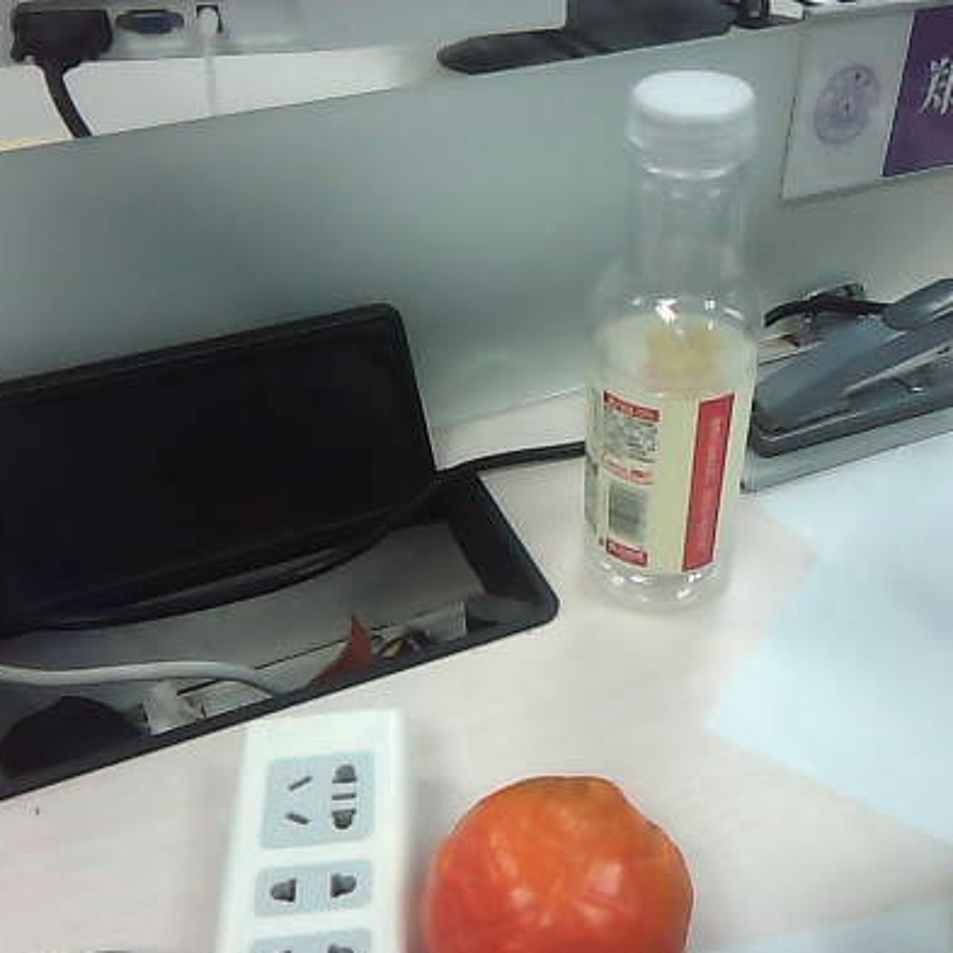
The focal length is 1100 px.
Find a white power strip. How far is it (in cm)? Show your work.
Position in the image: (306, 927)
Opposite edges: (217, 928), (405, 948)
Span in the image = √((405 - 217)² + (948 - 928)²) = 189 px
True span ≈ 5.5 cm
Depth = focal length × true span / span in the image = 1100 × 5.5 / 189 = 32.0 cm
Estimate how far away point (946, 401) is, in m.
0.56
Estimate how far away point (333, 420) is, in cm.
49.1
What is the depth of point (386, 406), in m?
0.50
